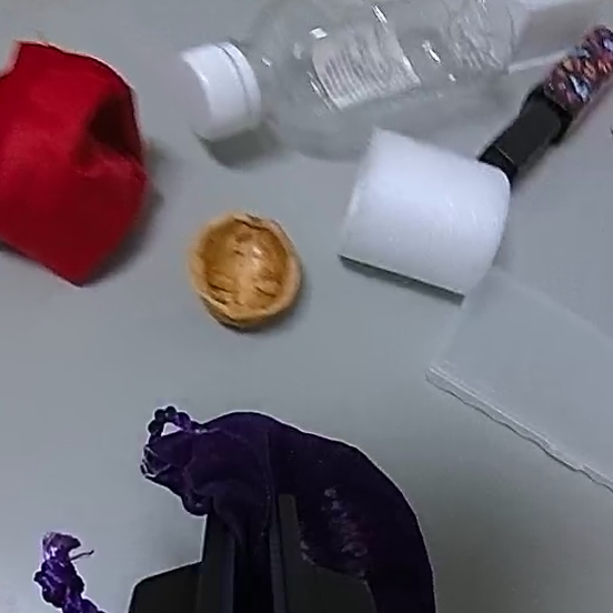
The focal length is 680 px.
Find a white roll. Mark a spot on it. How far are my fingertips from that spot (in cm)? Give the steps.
Where the fingertips would meet: pixel (240, 529), depth ≈ 13.1 cm
White roll: pixel (424, 211), depth ≈ 19.8 cm
Forward = object depth − fingertip depth = 19.8 − 13.1 = 6.7 cm
Right of the fingertips ≈ 5.5 cm
Down from the fingertips ≈ -7.7 cm
Total distance = √(forward² + right² + down²) = √(6.7² + 5.5² + (-7.7)²) = 11.6 cm
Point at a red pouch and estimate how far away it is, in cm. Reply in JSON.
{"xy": [49, 161], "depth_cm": 18.0}
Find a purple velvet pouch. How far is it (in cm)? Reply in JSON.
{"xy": [228, 466], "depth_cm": 12.8}
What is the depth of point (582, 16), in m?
0.274
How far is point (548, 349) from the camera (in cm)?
22.1
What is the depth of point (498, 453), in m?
0.204
